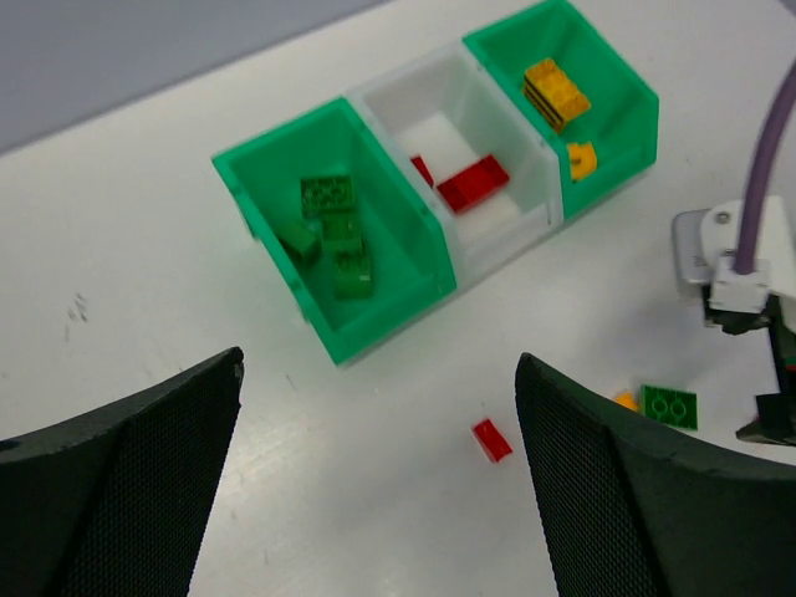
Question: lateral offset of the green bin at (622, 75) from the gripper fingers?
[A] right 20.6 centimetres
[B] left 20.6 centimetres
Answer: [A]

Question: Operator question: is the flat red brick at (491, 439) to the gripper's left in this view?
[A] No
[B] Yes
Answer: [A]

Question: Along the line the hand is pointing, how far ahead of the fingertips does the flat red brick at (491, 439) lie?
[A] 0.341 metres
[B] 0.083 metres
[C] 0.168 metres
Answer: [B]

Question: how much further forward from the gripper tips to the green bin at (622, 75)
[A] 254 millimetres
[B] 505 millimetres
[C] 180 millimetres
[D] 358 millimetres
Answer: [D]

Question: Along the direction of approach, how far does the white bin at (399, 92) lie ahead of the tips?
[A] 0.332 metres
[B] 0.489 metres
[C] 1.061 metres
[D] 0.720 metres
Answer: [A]

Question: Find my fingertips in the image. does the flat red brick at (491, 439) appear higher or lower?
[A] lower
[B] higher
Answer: [A]

